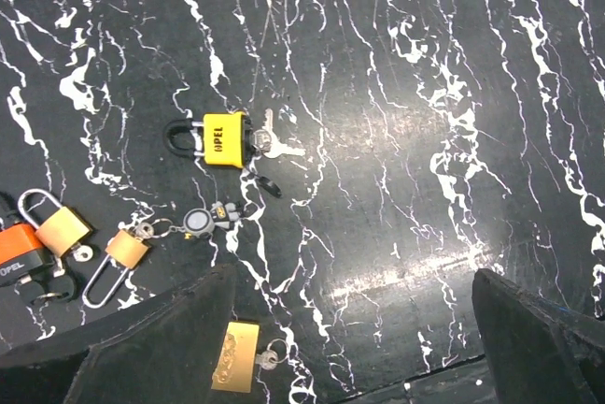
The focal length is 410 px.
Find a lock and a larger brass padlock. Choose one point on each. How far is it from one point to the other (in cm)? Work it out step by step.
Lock: at (63, 229), depth ≈ 35.7 cm
Larger brass padlock: at (127, 248), depth ≈ 36.4 cm
Offset in the image plane ≈ 5.7 cm
Depth offset = 36.4 - 35.7 = 0.7 cm
Total distance = √(offset in the image plane² + depth offset²) = √(5.7² + 0.7²) = 5.7 cm
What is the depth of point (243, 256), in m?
0.389
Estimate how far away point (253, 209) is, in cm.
38.8
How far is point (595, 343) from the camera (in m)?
0.078
